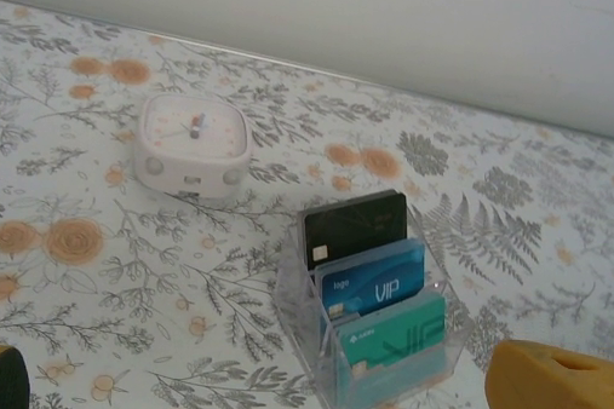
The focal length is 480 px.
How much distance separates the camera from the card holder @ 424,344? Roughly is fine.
0.32 metres
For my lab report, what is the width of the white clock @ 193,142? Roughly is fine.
0.09 metres
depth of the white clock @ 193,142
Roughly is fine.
0.38 metres
